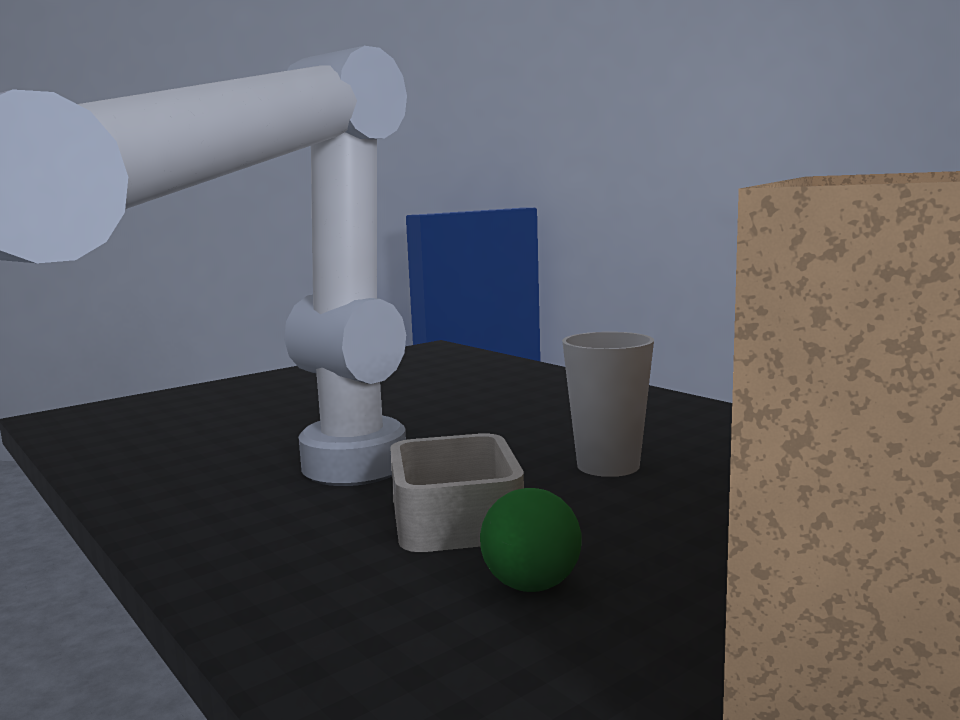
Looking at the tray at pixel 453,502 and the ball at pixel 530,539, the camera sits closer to the ball.
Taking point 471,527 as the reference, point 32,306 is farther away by 285.0 centimeters.
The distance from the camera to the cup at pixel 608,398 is 60.9 centimeters.
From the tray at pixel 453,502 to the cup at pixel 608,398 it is 16.2 centimeters.
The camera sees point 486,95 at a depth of 280.2 centimeters.
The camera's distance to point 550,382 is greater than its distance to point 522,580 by 49.0 centimeters.
